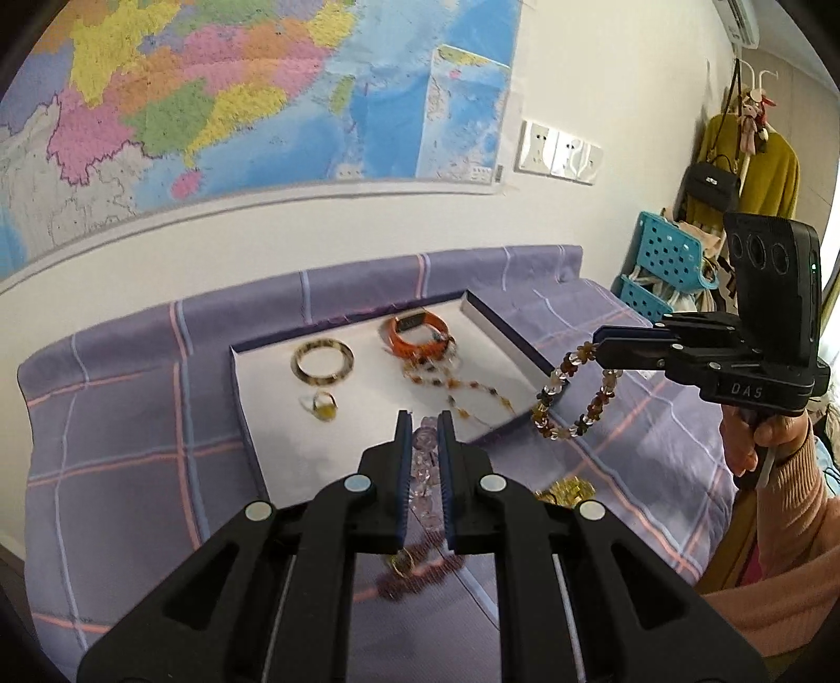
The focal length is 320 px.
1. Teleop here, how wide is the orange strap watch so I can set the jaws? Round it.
7 cm
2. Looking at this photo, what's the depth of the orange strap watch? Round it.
34 cm
